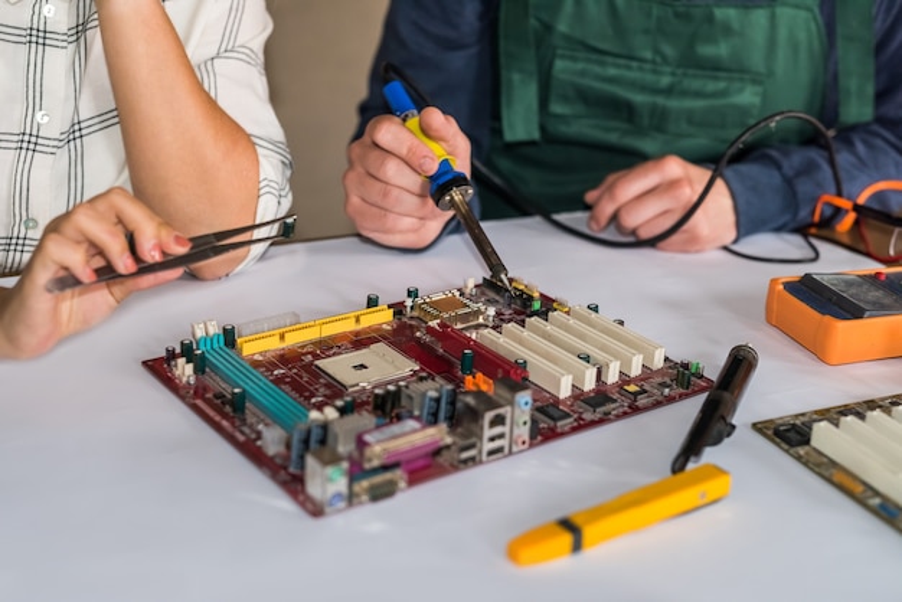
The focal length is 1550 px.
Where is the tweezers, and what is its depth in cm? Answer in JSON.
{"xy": [188, 258], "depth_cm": 101.4}
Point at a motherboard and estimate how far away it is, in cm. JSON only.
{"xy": [415, 386], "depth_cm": 95.9}
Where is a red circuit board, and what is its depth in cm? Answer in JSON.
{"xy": [428, 363], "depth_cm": 102.1}
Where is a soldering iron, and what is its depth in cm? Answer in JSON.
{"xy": [447, 180], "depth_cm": 118.6}
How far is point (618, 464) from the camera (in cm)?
94.1
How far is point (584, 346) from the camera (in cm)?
103.6
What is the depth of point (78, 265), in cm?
99.0
